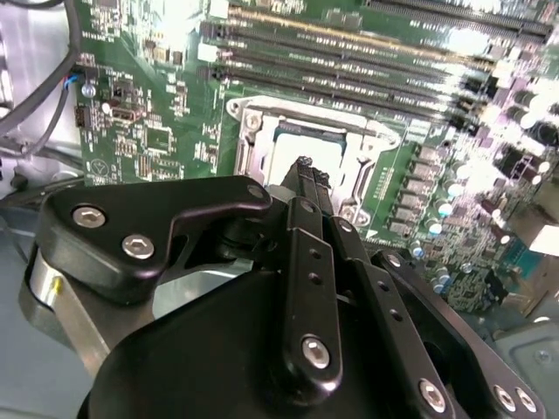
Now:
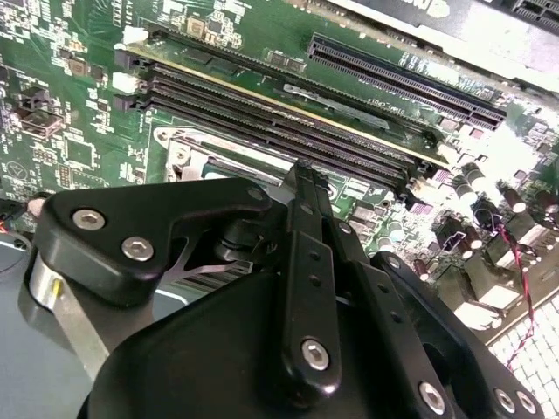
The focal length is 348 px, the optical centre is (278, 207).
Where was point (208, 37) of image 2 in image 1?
[274, 7]
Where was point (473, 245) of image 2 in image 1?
[541, 169]
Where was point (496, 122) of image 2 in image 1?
[545, 36]
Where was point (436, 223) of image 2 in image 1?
[498, 157]
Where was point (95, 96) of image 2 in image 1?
[174, 80]
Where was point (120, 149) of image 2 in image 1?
[195, 129]
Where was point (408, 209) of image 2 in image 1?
[473, 134]
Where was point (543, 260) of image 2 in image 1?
out of view
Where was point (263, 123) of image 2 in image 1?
[327, 78]
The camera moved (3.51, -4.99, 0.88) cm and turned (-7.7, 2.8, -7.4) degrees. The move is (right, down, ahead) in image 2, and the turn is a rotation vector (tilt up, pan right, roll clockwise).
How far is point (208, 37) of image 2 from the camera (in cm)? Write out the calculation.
Match in image 1: (274, 7)
Lens distortion: small
With the camera's turn undone = (274, 7) rotated by (7.7, -2.8, 7.4) degrees = (287, -61)
Disparity in y = -61 - 37 = -98 px
Pixels from centre = -61 - 207 = -268 px
Depth = (focal length * move down - pixels from centre * move ahead) / disparity = (348 * (-4.99) - (-268) * 0.88) / (-98) = (-1736.52 - (-235.84)) / (-98) = -1500.68 / (-98) = 15.3 cm
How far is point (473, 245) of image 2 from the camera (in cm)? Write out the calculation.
Match in image 1: (541, 169)
Lens distortion: small
With the camera's turn undone = (541, 169) rotated by (7.7, -2.8, 7.4) degrees = (525, 156)
Disparity in y = 156 - 245 = -89 px
Pixels from centre = 156 - 207 = -51 px
Depth = (focal length * move down - pixels from centre * move ahead) / disparity = (348 * (-4.99) - (-51) * 0.88) / (-89) = (-1736.52 - (-44.88)) / (-89) = -1691.64 / (-89) = 19.0 cm
